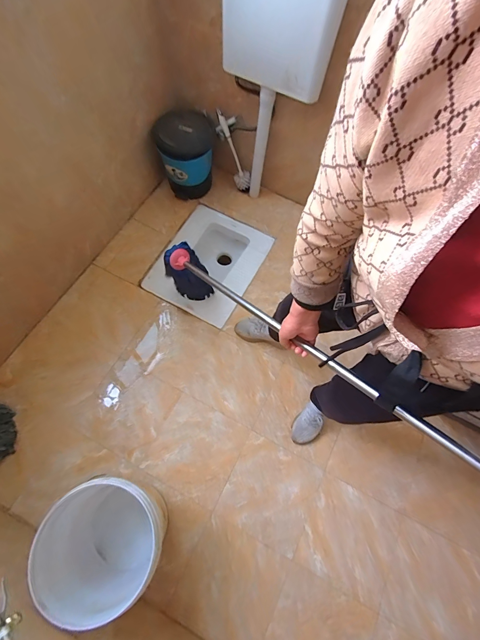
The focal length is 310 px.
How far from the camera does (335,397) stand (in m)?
0.893

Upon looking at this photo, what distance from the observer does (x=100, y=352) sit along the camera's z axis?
1.226 m

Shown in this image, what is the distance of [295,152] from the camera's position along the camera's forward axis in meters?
1.260

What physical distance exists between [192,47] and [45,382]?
130.4 cm

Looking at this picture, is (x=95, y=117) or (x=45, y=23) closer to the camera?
(x=45, y=23)

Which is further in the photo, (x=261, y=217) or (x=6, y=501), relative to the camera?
(x=261, y=217)

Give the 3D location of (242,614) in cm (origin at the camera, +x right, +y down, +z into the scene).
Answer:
(0.9, 87.1, 91.1)

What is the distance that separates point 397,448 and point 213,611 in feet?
2.596

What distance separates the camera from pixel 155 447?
108.7 centimetres

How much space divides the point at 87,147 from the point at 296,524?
1.501m

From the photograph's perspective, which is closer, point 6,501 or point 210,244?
point 6,501

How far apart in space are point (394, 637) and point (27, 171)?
182.7cm

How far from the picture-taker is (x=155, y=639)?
0.791 m

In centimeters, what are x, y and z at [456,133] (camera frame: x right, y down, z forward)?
(13.1, -11.3, 18.7)

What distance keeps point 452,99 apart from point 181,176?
1.336 m

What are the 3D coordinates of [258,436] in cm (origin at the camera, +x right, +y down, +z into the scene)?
(6.8, 43.0, 113.9)

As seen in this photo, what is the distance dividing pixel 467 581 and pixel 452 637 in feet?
0.525

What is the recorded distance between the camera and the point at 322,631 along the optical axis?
0.905 m

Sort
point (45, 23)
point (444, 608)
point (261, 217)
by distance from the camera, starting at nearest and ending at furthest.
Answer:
point (45, 23), point (444, 608), point (261, 217)

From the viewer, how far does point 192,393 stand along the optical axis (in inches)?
46.24

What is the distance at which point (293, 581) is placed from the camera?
3.128 ft

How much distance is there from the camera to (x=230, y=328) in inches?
51.11

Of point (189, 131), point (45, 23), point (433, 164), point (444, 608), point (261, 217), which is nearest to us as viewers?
point (433, 164)
